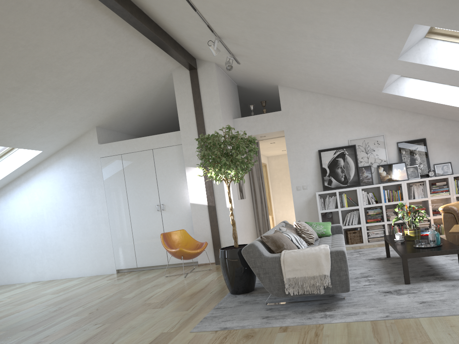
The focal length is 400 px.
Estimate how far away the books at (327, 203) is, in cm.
728.6
